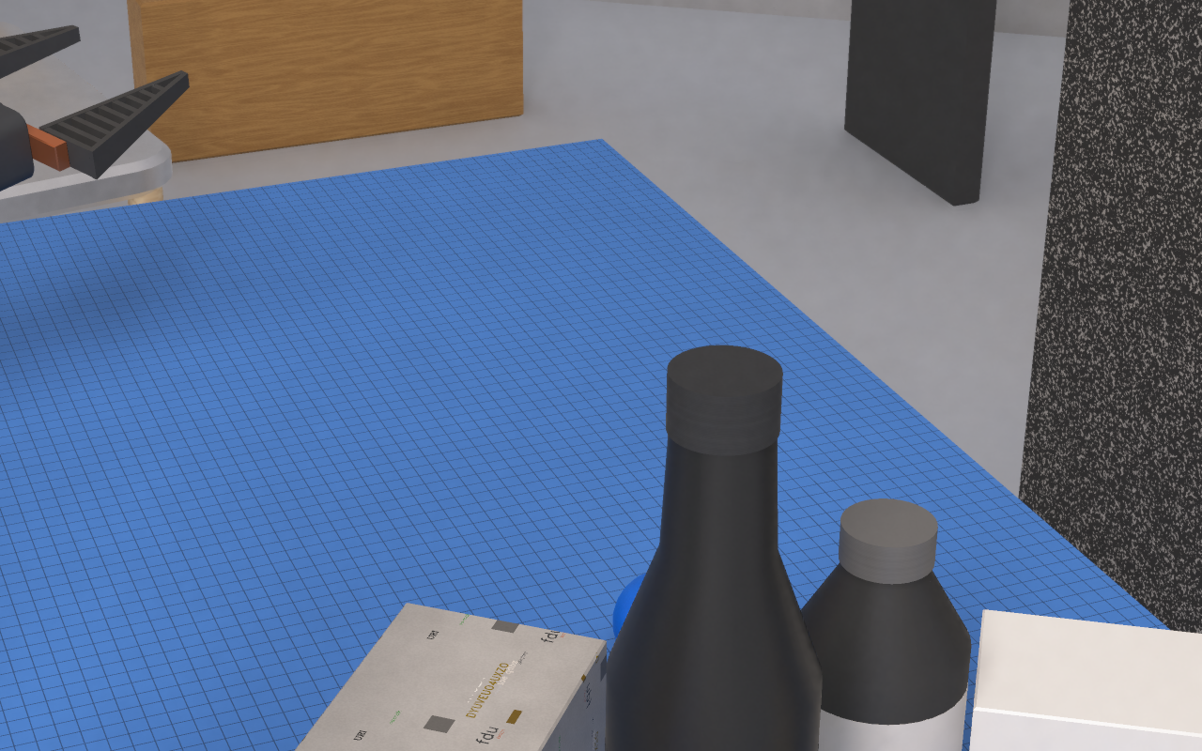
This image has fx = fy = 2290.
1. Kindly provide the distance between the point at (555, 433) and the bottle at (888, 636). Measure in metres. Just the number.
0.37
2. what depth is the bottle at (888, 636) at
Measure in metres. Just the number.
0.70
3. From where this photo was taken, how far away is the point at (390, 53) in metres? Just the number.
3.08
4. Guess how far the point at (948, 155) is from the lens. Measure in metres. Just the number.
2.90
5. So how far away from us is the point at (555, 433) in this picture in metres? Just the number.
1.05
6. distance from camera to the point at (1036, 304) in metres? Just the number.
2.66
